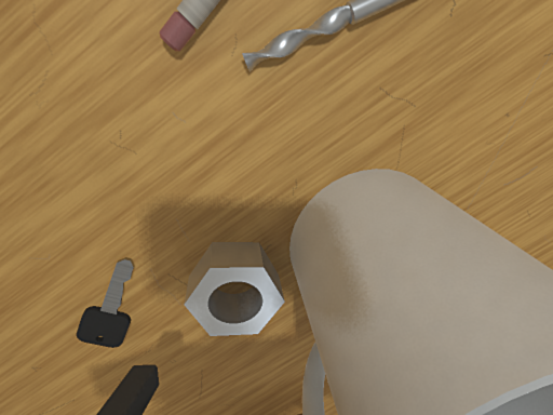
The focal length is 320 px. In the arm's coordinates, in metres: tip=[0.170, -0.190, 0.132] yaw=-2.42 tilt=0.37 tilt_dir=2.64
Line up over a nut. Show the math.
Nut: at (233, 306)
Spot straight below the gripper: (252, 271)
Offset right in the picture ~ -0.011 m
Offset up in the picture ~ -0.013 m
Picture right, in the arm's axes = (cos(yaw), sin(yaw)) = (cos(-2.42), sin(-2.42)) = (-0.751, -0.661)
Picture up, in the arm's axes = (-sin(yaw), cos(yaw)) = (0.661, -0.751)
Move = offset right * picture right + offset up * picture up = -0.011 * (-0.751, -0.661) + (-0.013) * (0.661, -0.751) = (0.000, 0.017) m
Target = tip + move = (0.170, -0.190) + (0.000, 0.017) = (0.170, -0.173) m
Distance to move = sqrt(0.000**2 + 0.017**2) = 0.017 m
Already lined up (within 0.02 m)? 0.017 < 0.02, so yes
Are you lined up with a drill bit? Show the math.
Drill bit: at (319, 27)
Spot straight below the gripper: (252, 271)
Offset right in the picture ~ 0.033 m
Offset up in the picture ~ 0.106 m
Picture right, in the arm's axes = (cos(yaw), sin(yaw)) = (cos(-2.42), sin(-2.42)) = (-0.751, -0.661)
Picture up, in the arm's axes = (-sin(yaw), cos(yaw)) = (0.661, -0.751)
Move = offset right * picture right + offset up * picture up = 0.033 * (-0.751, -0.661) + 0.106 * (0.661, -0.751) = (0.045, -0.101) m
Target = tip + move = (0.170, -0.190) + (0.045, -0.101) = (0.215, -0.291) m
Distance to move = sqrt(0.045**2 + (-0.101)**2) = 0.111 m
Lined up (within 0.02 m)? 0.111 >= 0.02, so no
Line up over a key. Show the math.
Key: at (108, 312)
Spot straight below the gripper: (252, 271)
Offset right in the picture ~ -0.072 m
Offset up in the picture ~ -0.012 m
Picture right, in the arm's axes = (cos(yaw), sin(yaw)) = (cos(-2.42), sin(-2.42)) = (-0.751, -0.661)
Picture up, in the arm's axes = (-sin(yaw), cos(yaw)) = (0.661, -0.751)
Move = offset right * picture right + offset up * picture up = -0.072 * (-0.751, -0.661) + (-0.012) * (0.661, -0.751) = (0.046, 0.057) m
Target = tip + move = (0.170, -0.190) + (0.046, 0.057) = (0.216, -0.133) m
Distance to move = sqrt(0.046**2 + 0.057**2) = 0.073 m
Already lined up (within 0.02 m)? 0.073 >= 0.02, so no
